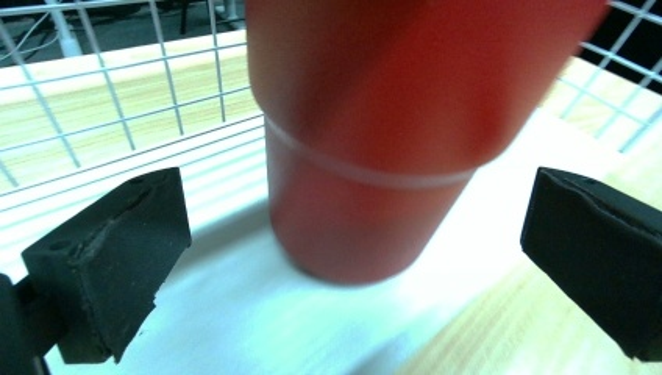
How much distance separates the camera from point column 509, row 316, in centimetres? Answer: 15.1 cm from the camera.
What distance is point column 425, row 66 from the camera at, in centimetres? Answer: 6.3 cm or so.
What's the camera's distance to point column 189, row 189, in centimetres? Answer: Approximately 16.6 cm.
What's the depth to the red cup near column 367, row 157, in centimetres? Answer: It's roughly 8.1 cm from the lens.
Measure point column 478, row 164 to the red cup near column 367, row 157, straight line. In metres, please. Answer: Just about 0.030 m.
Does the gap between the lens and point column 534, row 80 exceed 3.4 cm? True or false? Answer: true
